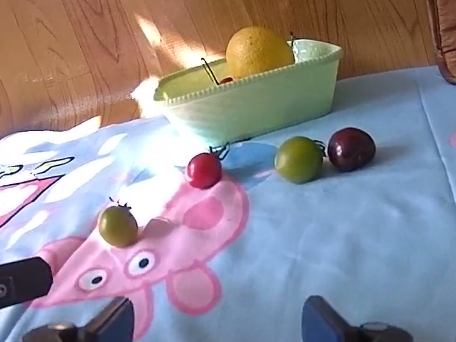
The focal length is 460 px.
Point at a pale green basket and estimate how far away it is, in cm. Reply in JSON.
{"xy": [245, 108], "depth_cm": 37.1}
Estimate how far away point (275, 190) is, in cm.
28.9
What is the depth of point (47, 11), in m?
0.588
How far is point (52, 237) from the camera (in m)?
0.325
